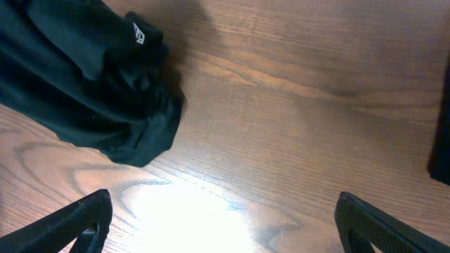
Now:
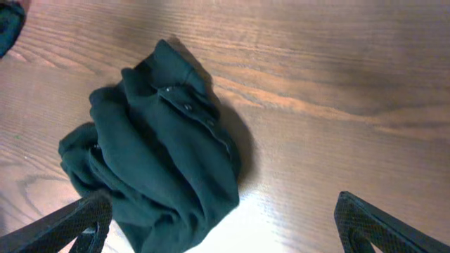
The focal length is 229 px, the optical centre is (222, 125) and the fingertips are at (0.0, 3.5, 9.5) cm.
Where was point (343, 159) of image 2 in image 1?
[324, 133]
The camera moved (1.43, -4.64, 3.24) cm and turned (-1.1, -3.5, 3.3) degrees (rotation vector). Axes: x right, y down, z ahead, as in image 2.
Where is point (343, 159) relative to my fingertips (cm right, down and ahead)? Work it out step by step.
Match in image 1: (324, 133)
Lens distortion: small
Without the rotation = (324, 133) rotated by (1.1, 3.5, -3.3) degrees = (341, 122)
Disparity in y = 122 - 159 = -37 px
Pixels from centre = 122 - 125 = -3 px
Depth = (focal length · move down - pixels from centre · move ahead) / disparity = (229 · (-4.64) - (-3) · 3.24) / (-37) = (-1062.56 - (-9.72)) / (-37) = -1052.84 / (-37) = 28.5 cm
Right of the camera = (x - centre x) · depth / focal length = (343 - 222) · 28.5 / 229 = 15.1 cm
Down from the camera = (y - centre y) · depth / focal length = (159 - 125) · 28.5 / 229 = 4.2 cm
From the fingertips = (right, down, depth) - fingertips = (15.1, 4.2, 28.5) - (0.0, 3.5, 9.5) = (15.1, 0.7, 19.0) cm
Would closing now pinch that exact spot? no
